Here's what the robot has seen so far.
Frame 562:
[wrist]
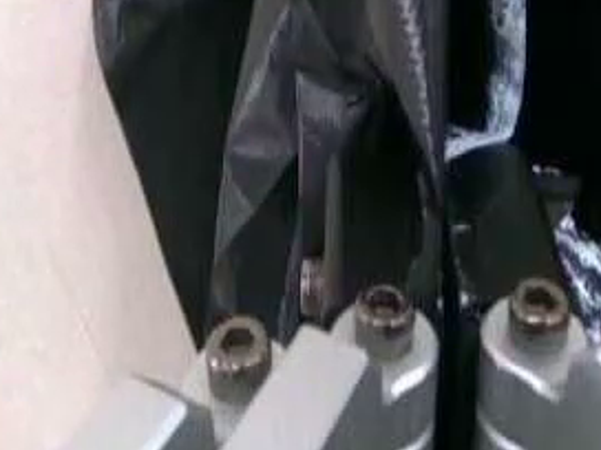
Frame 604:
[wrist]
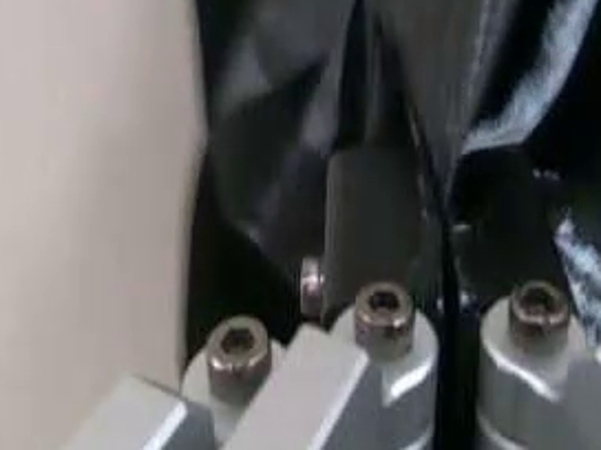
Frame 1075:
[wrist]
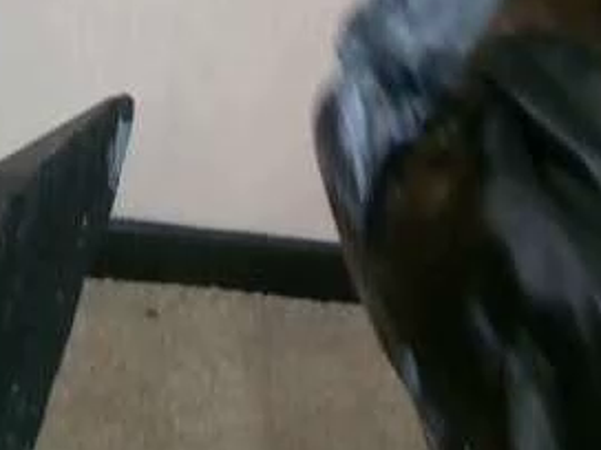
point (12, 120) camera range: 60 centimeters
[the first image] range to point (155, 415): 8 centimeters
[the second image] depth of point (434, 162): 11 centimeters
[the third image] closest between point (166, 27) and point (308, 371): point (166, 27)
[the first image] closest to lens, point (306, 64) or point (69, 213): point (306, 64)
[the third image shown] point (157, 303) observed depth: 67 centimeters
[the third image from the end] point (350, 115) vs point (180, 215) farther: point (180, 215)
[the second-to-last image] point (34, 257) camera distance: 32 centimeters
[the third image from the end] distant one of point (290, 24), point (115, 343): point (115, 343)
